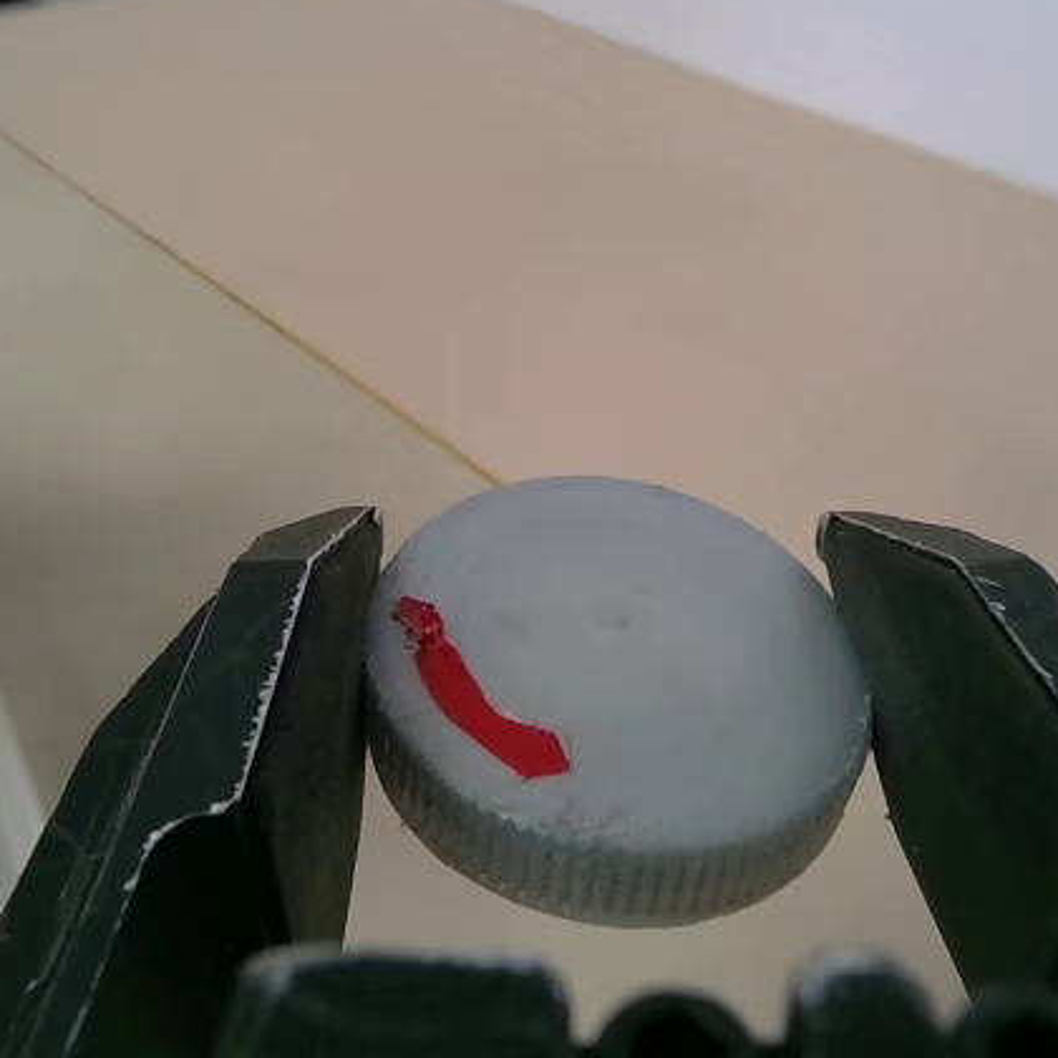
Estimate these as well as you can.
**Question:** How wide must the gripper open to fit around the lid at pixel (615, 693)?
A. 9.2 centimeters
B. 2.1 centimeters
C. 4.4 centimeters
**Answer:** C. 4.4 centimeters

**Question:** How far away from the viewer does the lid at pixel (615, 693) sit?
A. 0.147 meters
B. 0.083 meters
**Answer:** B. 0.083 meters

